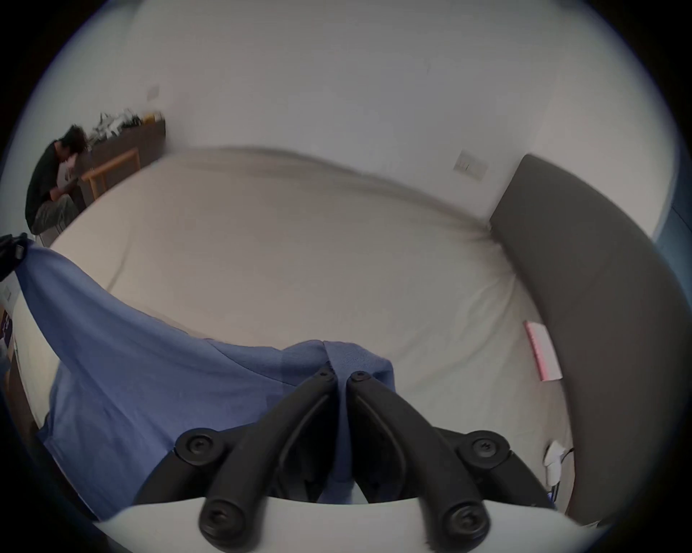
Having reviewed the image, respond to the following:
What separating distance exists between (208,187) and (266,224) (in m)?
0.361

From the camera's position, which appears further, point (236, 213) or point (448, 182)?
point (448, 182)

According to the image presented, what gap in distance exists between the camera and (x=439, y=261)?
1.896ft

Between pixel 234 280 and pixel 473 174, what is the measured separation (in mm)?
1172

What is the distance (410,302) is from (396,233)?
0.277 metres

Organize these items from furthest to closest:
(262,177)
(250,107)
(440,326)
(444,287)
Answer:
1. (250,107)
2. (262,177)
3. (444,287)
4. (440,326)

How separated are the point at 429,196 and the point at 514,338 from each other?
84.4 centimetres

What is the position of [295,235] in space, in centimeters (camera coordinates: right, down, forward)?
(-13.0, -10.6, 50.3)

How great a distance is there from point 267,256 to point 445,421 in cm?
48.2

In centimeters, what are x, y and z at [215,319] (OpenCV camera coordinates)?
(-22.6, 7.5, 30.3)

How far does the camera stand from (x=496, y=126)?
65.2cm

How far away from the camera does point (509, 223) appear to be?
31.14 inches

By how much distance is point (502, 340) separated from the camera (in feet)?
1.363

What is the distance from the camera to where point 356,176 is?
3.004 ft

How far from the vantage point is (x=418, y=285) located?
0.480 meters

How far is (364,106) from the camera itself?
2.468ft

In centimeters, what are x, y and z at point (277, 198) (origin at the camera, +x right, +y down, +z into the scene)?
(-22.5, -25.7, 61.7)

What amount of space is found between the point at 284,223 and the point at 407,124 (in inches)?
31.24

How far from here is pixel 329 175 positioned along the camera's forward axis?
2.787 feet

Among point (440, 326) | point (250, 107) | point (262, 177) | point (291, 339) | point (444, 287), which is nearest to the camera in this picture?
point (291, 339)

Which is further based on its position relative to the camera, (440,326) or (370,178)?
(370,178)

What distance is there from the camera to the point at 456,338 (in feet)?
1.283

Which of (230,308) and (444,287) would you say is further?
(444,287)
